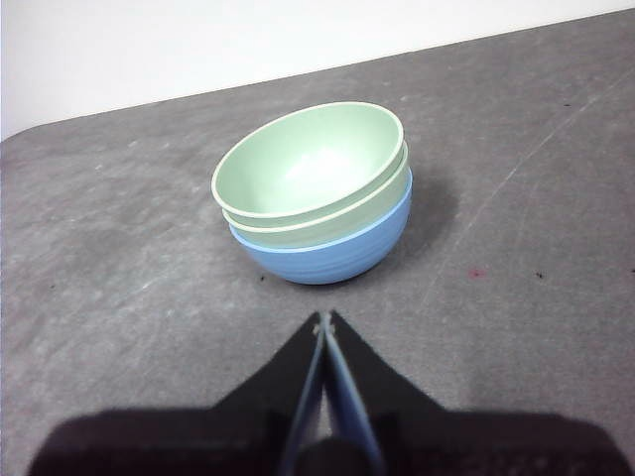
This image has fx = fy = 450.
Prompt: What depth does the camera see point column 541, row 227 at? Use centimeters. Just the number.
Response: 31.4

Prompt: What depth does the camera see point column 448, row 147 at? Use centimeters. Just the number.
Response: 43.6

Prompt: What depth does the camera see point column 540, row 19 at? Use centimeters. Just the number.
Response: 62.7

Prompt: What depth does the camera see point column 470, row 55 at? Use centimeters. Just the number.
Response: 61.7

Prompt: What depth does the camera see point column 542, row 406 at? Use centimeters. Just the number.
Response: 21.7

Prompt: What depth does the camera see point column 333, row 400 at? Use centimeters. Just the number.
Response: 10.9

